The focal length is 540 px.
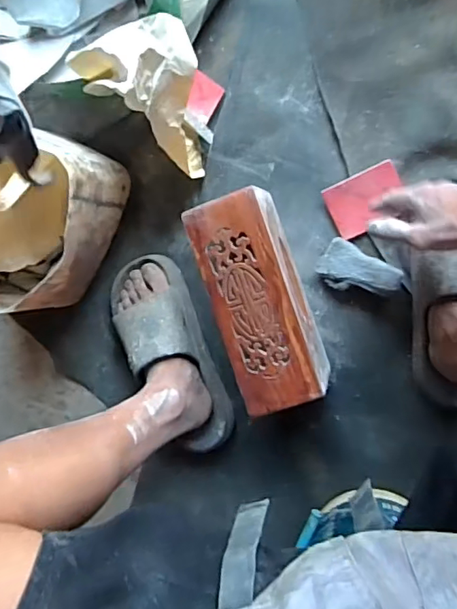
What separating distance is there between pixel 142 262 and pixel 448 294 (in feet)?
1.35

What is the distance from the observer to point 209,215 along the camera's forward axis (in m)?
0.63

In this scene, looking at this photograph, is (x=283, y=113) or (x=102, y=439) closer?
(x=102, y=439)

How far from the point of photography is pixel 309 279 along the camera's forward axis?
0.73m

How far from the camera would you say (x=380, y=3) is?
26.33 inches

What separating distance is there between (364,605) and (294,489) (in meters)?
0.51

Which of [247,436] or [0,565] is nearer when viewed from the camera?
[0,565]

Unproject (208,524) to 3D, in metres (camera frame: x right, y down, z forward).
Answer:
(-0.025, 0.302, 0.795)

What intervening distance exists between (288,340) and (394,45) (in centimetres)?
41.2

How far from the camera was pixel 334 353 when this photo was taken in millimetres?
742

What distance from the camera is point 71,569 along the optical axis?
16.89 inches

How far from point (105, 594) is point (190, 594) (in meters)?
0.07

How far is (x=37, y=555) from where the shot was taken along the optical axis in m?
0.42

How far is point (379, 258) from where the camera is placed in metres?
0.69

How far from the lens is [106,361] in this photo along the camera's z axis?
81.8 cm

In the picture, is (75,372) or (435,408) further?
(75,372)

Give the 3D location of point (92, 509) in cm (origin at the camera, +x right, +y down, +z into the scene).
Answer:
(-12.2, 18.4, 52.9)

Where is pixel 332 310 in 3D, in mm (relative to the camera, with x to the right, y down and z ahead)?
(144, 7, 736)

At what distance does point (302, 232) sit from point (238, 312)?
0.527ft

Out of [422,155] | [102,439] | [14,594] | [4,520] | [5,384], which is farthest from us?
[5,384]

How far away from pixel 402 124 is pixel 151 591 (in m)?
0.58

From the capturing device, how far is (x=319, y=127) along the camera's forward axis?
0.70 m

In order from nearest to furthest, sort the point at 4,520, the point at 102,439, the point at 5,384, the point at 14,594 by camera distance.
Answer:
the point at 14,594
the point at 4,520
the point at 102,439
the point at 5,384
